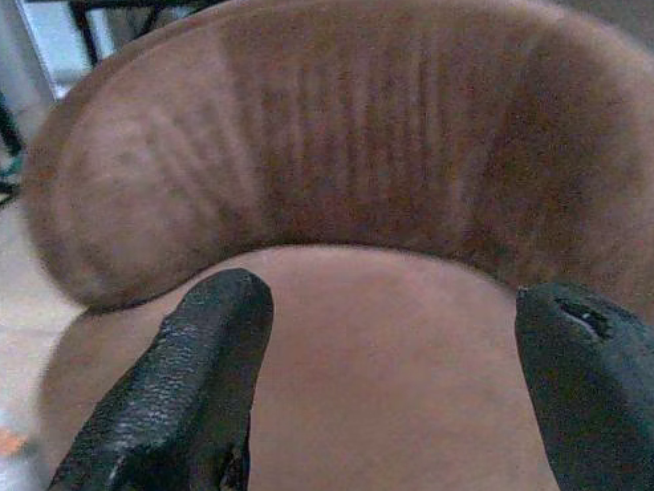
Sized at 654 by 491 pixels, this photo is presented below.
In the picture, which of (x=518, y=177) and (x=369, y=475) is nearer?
(x=369, y=475)

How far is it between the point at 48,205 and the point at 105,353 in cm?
20.2

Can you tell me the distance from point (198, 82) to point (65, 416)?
0.471 m

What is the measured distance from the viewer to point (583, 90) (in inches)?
24.65

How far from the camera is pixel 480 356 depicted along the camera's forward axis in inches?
24.98

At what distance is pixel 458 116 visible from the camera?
2.416 ft

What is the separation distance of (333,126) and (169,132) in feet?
0.758

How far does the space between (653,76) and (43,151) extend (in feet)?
2.450

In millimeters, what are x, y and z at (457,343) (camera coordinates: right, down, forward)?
(159, 119, 652)

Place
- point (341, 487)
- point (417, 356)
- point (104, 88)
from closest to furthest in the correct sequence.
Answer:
1. point (341, 487)
2. point (417, 356)
3. point (104, 88)

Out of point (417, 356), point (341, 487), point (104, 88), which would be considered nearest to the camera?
point (341, 487)

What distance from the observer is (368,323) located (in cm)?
68.5

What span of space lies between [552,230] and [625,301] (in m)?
0.121

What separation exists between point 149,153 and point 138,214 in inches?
3.33

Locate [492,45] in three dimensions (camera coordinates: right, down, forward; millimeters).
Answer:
(220, -264, 713)

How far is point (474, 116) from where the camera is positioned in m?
0.726

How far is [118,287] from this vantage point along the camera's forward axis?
2.498 feet

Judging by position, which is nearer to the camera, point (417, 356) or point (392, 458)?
point (392, 458)

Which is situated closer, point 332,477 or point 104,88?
point 332,477

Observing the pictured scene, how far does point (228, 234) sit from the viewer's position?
2.795ft

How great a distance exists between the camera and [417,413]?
56.4 cm

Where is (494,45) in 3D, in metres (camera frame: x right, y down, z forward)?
(0.221, -0.264, 0.712)

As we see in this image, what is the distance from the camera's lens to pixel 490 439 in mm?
538
